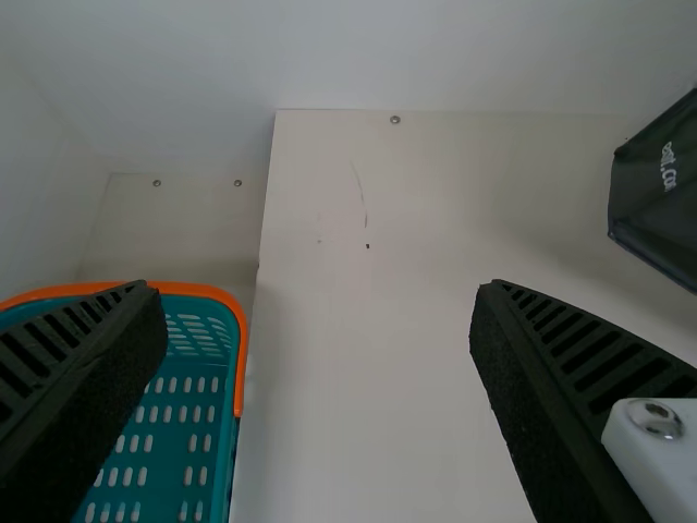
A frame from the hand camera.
Input: Is the teal basket at column 197, row 290 or is pixel column 171, row 248 the farther one from the camera?
A) the teal basket at column 197, row 290
B) pixel column 171, row 248
Output: B) pixel column 171, row 248
Input: If you measured from the camera, how much farther would pixel column 174, row 461 be than pixel column 186, row 300?
A) 10 in
B) 5 in
C) 3 in
D) 1 in
Output: C) 3 in
Input: Is pixel column 612, row 78 or pixel column 260, row 507 the nearer one?
A) pixel column 260, row 507
B) pixel column 612, row 78
Output: A) pixel column 260, row 507
Input: Range to pixel column 386, row 232?
A) 20 in
B) 91 in
C) 191 in
D) 43 in
Output: A) 20 in
Input: So is pixel column 598, row 449 further from the camera than 6 in, would you say?
A) Yes
B) No
Output: B) No
